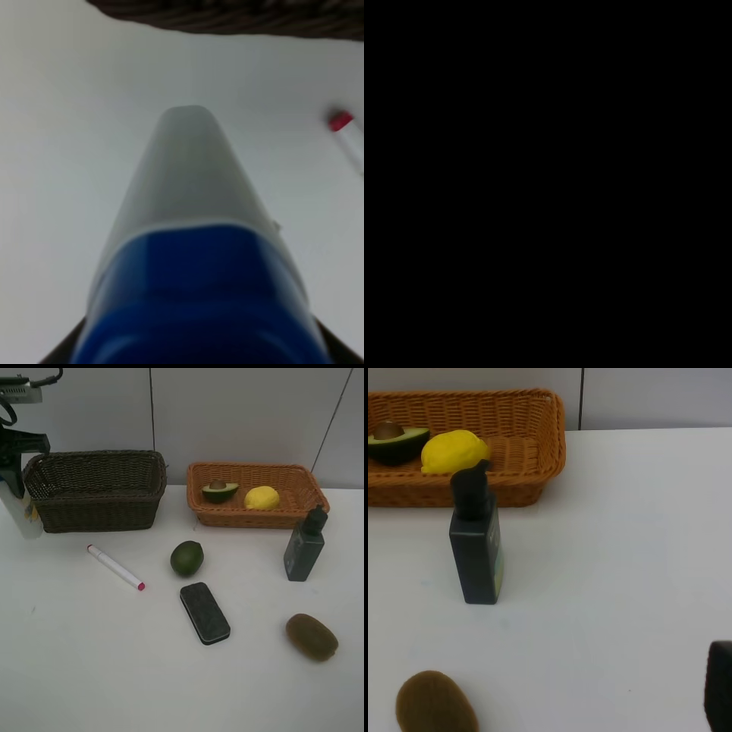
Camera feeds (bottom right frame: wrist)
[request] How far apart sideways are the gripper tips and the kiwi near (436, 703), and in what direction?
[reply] 6.6 cm to the left
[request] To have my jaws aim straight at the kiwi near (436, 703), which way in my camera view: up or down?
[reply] Down
